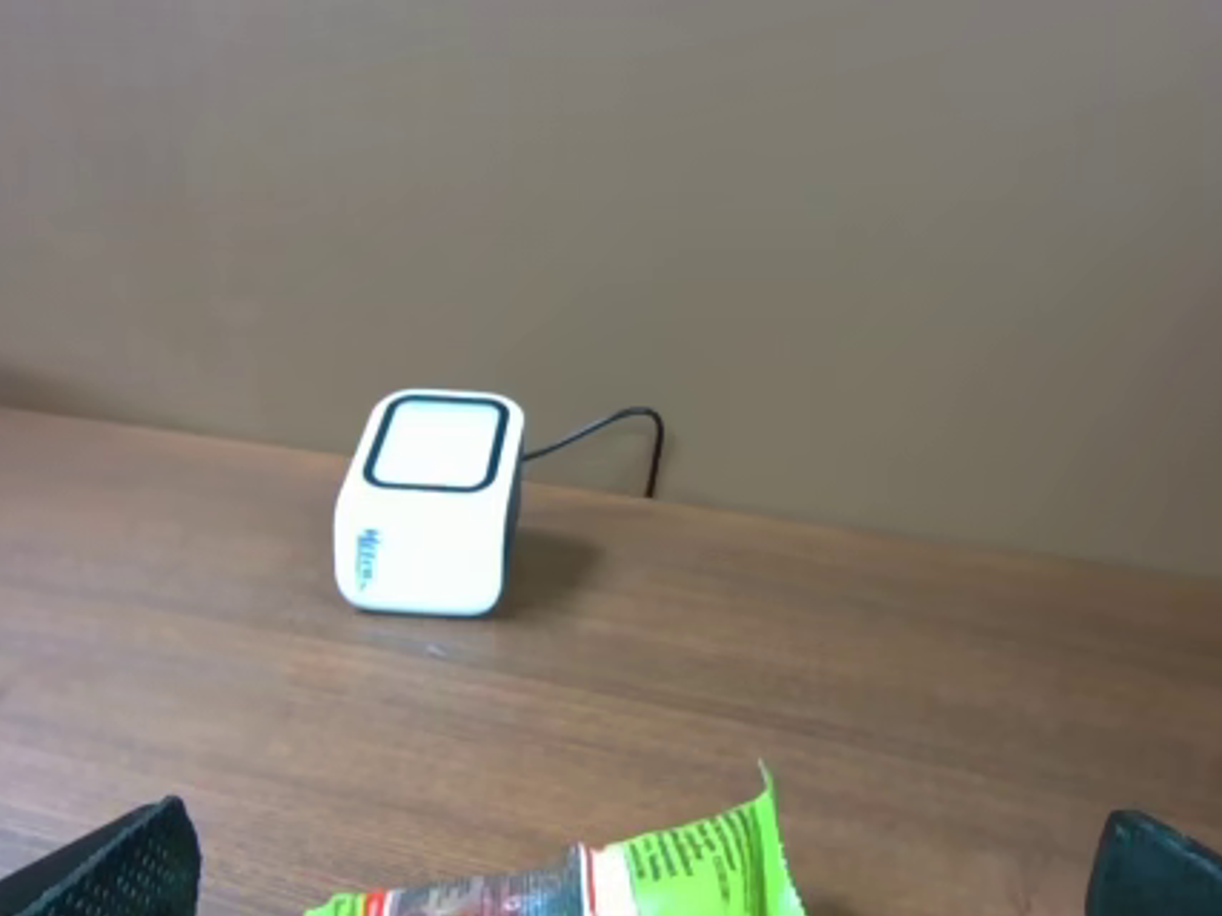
Where should a robot be, right or left of the white rounded-square barcode scanner, to push it away from the side edge of the picture it's nearest?
[A] right
[B] left
Answer:
B
If x were measured rightward from the left edge, which of the white rounded-square barcode scanner and the image centre would have the higher x, the centre or the object?
[A] the centre
[B] the object
Answer:
A
